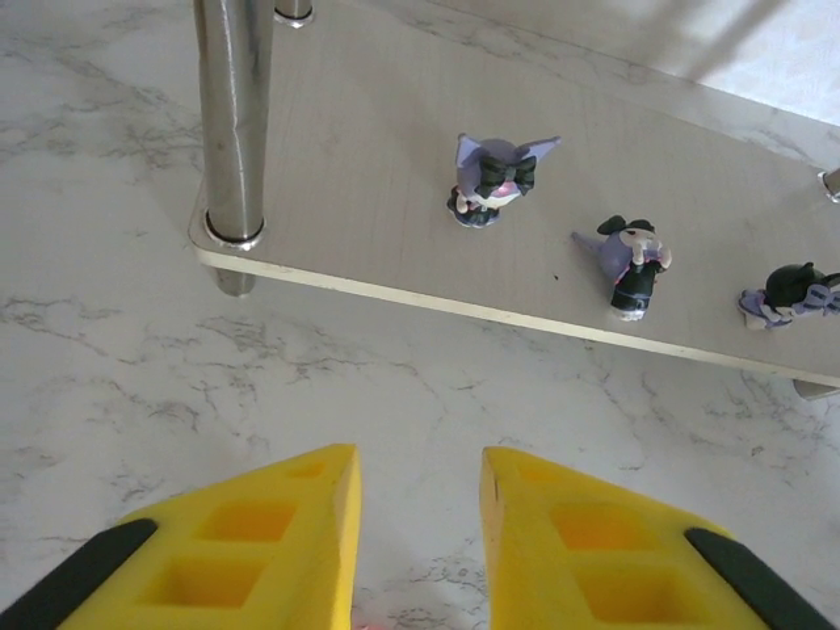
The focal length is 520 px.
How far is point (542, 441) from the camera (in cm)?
33.4
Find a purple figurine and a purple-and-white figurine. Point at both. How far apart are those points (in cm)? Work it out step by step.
Purple figurine: pixel (631, 255), depth ≈ 28.7 cm
Purple-and-white figurine: pixel (797, 289), depth ≈ 30.5 cm
Gap in the image plane ≈ 11.0 cm
Depth gap = 30.5 - 28.7 = 1.8 cm
Straight-line distance = √(gap in the image plane² + depth gap²) = √(11.0² + 1.8²) = 11.1 cm
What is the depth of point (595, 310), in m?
0.304
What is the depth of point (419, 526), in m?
0.290
